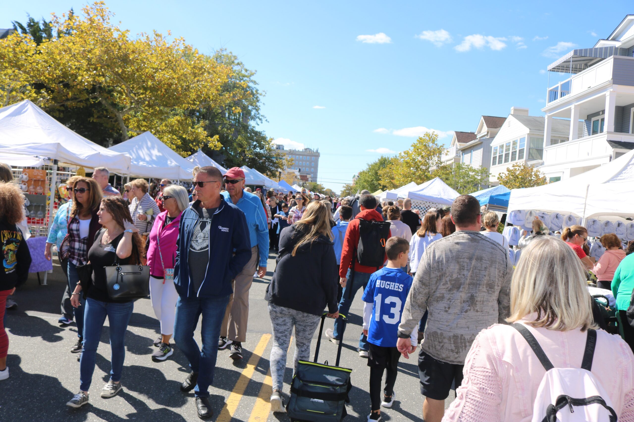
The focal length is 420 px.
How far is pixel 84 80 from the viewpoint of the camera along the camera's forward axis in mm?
17016

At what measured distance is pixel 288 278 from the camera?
11.9ft

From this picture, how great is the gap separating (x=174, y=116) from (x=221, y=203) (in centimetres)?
2879

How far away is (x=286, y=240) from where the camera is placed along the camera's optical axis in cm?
373

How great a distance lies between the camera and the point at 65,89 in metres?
18.1

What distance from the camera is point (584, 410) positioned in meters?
1.35

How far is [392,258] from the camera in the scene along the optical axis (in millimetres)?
4195

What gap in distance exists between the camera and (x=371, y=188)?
7281 centimetres

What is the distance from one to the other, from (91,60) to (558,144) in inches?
893

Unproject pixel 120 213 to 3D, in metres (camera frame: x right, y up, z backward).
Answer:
(-1.78, -0.02, -3.84)

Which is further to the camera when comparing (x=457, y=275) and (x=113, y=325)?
(x=113, y=325)

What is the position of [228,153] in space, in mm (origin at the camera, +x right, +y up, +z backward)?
(-7961, 5240, -38312)

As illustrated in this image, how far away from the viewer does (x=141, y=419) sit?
3.45 m

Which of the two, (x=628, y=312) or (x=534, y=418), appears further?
(x=628, y=312)

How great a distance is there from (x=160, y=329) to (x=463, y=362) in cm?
386

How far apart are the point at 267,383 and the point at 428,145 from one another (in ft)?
122

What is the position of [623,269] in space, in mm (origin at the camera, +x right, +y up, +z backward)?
(3156, -602, -4367)

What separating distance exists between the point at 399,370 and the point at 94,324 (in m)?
3.34

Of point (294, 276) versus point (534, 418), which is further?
point (294, 276)

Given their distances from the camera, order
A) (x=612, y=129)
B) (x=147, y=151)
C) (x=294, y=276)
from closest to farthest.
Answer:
(x=294, y=276) < (x=147, y=151) < (x=612, y=129)

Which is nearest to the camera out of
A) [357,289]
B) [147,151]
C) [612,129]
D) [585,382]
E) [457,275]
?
[585,382]

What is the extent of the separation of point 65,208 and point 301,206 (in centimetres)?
828

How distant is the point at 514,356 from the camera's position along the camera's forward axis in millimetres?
1592
